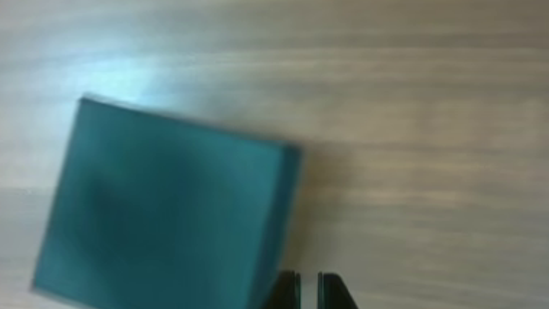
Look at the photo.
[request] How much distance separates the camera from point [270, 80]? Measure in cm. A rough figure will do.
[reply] 48 cm
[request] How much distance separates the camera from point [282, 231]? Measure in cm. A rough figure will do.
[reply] 45 cm
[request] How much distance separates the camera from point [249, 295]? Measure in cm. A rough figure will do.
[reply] 39 cm
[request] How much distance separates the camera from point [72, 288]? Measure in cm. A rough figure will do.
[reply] 44 cm
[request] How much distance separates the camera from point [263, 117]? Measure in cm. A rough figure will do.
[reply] 48 cm
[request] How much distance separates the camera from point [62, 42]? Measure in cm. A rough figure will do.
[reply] 55 cm
